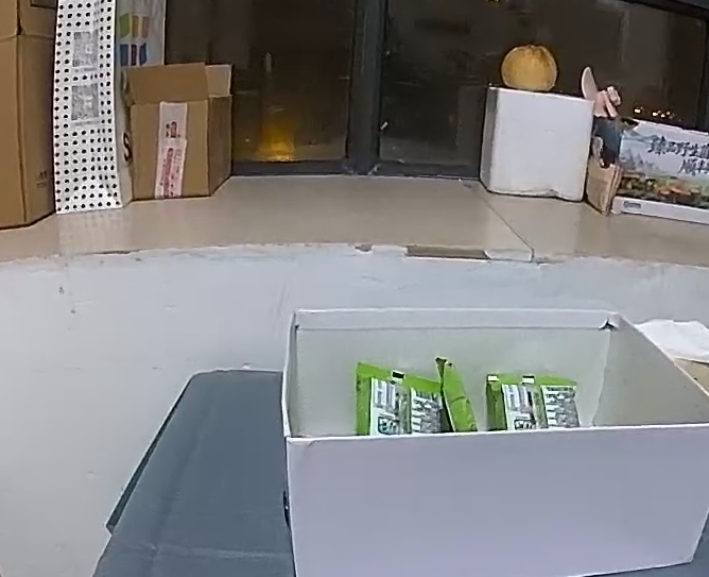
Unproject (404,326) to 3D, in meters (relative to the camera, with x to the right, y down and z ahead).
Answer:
(0.041, 0.031, 0.537)

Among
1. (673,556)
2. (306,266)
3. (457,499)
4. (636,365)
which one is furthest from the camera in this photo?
(306,266)

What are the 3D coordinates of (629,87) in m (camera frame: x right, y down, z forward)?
(0.524, -0.425, 1.183)

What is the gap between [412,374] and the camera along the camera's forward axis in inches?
21.23

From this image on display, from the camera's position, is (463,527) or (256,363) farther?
(256,363)

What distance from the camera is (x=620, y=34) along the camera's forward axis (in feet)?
3.783

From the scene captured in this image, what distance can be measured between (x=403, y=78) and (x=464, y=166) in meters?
0.207

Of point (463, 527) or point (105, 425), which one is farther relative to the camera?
point (105, 425)

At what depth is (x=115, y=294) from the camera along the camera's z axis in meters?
0.705

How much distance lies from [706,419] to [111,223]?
0.746 m

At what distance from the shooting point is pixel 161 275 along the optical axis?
70.1cm

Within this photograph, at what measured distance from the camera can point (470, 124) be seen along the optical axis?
47.80 inches

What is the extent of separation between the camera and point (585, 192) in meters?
1.050

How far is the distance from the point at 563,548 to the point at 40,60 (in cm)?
91.2

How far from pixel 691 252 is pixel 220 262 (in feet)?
1.934

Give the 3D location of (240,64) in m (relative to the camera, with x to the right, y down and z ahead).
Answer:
(-0.220, -0.429, 1.175)

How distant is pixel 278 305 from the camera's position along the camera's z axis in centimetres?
71.3

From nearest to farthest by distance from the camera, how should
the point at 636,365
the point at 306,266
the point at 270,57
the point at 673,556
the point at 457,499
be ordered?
the point at 457,499 → the point at 673,556 → the point at 636,365 → the point at 306,266 → the point at 270,57

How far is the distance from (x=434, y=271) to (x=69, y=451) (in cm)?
50.5

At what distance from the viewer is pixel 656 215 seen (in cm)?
99.6

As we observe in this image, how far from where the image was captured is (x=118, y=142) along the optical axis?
3.031 ft

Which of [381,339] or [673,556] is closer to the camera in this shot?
[673,556]

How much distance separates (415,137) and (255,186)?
0.333 m
